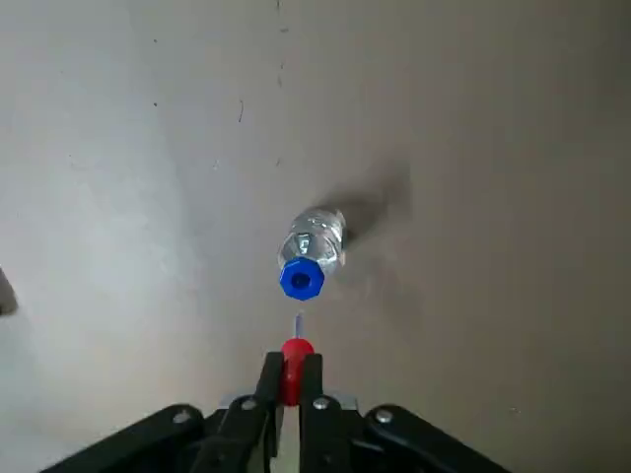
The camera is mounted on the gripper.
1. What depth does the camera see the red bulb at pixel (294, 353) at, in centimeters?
~15.7 centimeters
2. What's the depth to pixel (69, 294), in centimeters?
~46.7 centimeters
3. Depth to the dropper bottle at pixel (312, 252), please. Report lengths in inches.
~12.9 inches
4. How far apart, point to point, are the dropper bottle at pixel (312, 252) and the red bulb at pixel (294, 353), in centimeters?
~17.4 centimeters
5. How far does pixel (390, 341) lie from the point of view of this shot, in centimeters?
~44.4 centimeters
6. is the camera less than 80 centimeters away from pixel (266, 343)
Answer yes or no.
yes
